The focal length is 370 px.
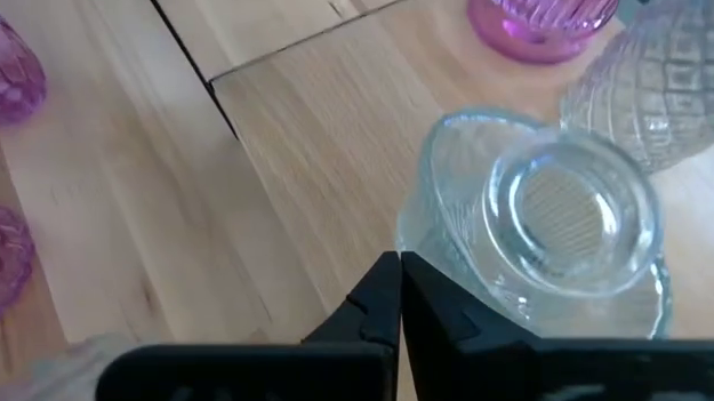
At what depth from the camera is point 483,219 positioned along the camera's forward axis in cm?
14.7

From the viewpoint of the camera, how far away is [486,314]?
0.067 metres

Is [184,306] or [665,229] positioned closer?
[665,229]

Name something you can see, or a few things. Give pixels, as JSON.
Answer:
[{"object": "clear vase", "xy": [543, 230]}]

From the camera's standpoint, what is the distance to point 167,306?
7.25 inches

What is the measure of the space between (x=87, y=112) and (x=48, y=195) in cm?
5.2

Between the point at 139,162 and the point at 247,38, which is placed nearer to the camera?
the point at 139,162

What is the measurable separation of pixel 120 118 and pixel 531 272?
0.232 metres

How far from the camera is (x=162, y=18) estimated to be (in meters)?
0.243

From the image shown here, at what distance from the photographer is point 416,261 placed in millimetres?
96

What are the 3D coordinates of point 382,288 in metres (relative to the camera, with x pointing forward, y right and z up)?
(0.078, 0.005, -0.019)

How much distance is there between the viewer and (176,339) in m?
0.179

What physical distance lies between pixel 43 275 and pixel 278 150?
139 mm

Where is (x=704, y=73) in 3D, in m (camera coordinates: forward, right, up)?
(0.106, 0.102, 0.037)

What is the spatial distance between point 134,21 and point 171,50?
0.119 feet

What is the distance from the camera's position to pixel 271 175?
160 mm

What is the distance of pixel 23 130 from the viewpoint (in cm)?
21.5

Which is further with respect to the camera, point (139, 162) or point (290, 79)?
point (139, 162)
